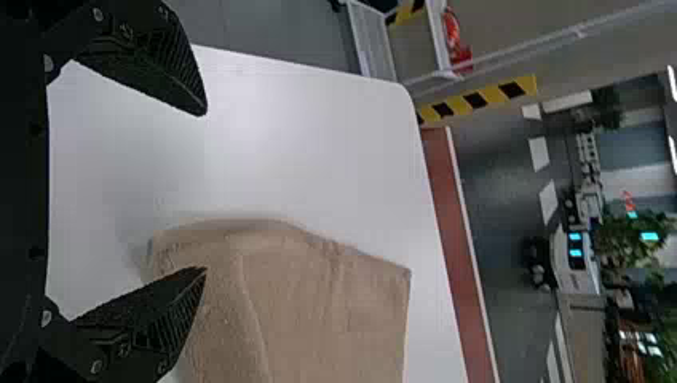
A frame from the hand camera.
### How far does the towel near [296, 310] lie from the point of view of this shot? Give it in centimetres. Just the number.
29.5

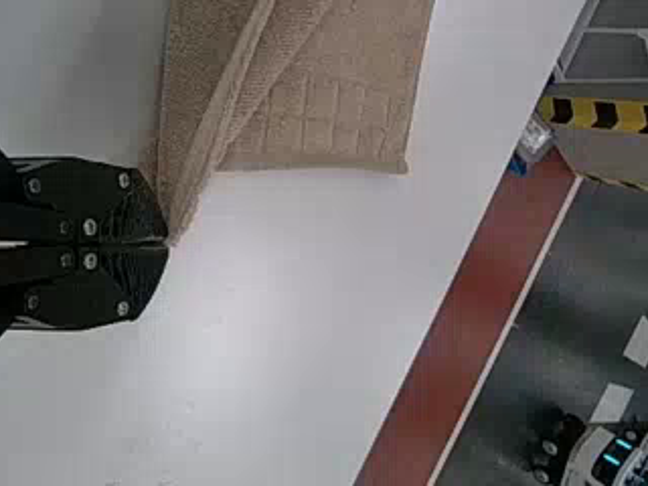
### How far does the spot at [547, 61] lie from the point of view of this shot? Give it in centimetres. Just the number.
51.0

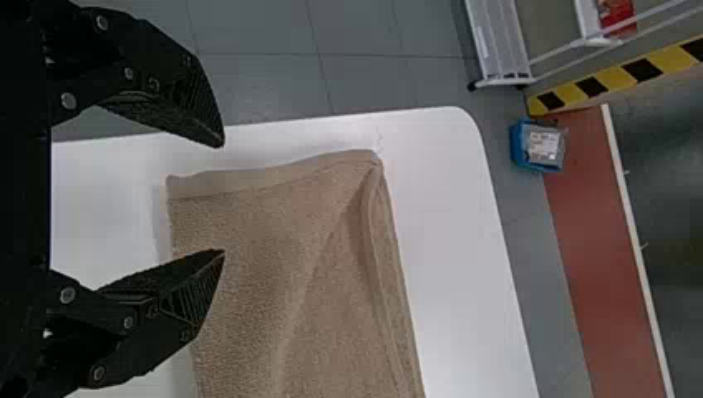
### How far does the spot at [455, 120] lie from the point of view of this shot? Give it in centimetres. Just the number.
36.7

